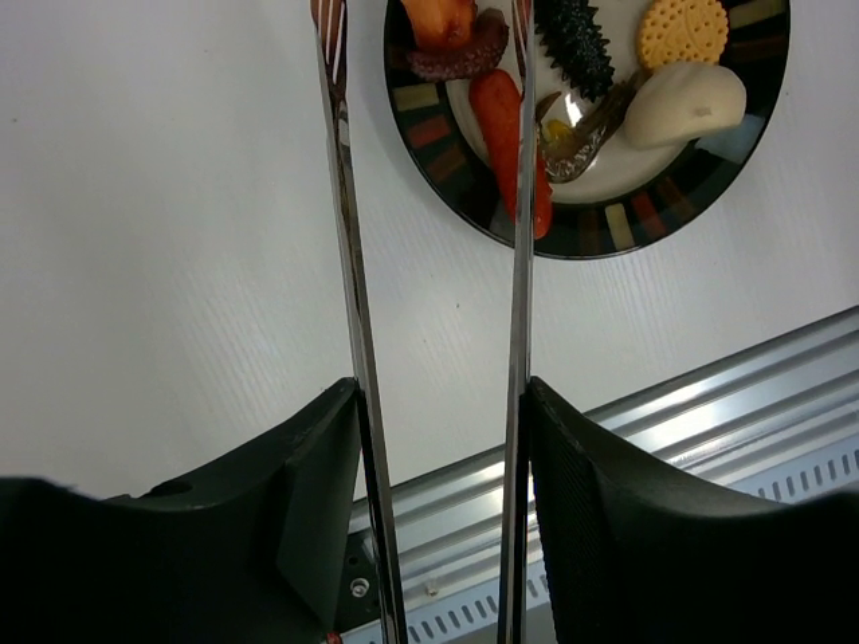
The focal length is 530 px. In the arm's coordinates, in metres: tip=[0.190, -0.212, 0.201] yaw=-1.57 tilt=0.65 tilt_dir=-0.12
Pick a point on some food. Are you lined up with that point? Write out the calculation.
Food: at (690, 101)
Where the gripper would land if lowered vertically: (415, 287)
Error right in the image ≈ 0.134 m
Error up in the image ≈ 0.100 m
Image right, in the arm's axes = (cos(yaw), sin(yaw)) = (cos(-1.57), sin(-1.57)) = (0.001, -1.000)
Image up, in the arm's axes = (-sin(yaw), cos(yaw)) = (1.000, 0.001)
Move = error right × image right + error up × image up = 0.134 × (0.001, -1.000) + 0.100 × (1.000, 0.001) = (0.100, -0.134) m
New position = tip + move = (0.190, -0.212) + (0.100, -0.134) = (0.290, -0.346) m
Length of the move = √(0.100² + (-0.134)²) = 0.167 m
Lined up (within 0.02 m)? 0.167 ≥ 0.02, so no
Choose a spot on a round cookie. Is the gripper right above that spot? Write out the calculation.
Round cookie: at (681, 30)
Where the gripper would land if lowered vertically: (415, 287)
Error right in the image ≈ 0.148 m
Error up in the image ≈ 0.144 m
Image right, in the arm's axes = (cos(yaw), sin(yaw)) = (cos(-1.57), sin(-1.57)) = (0.001, -1.000)
Image up, in the arm's axes = (-sin(yaw), cos(yaw)) = (1.000, 0.001)
Move = error right × image right + error up × image up = 0.148 × (0.001, -1.000) + 0.144 × (1.000, 0.001) = (0.144, -0.148) m
New position = tip + move = (0.190, -0.212) + (0.144, -0.148) = (0.334, -0.360) m
Length of the move = √(0.144² + (-0.148)²) = 0.206 m
Lined up (within 0.02 m)? 0.206 ≥ 0.02, so no
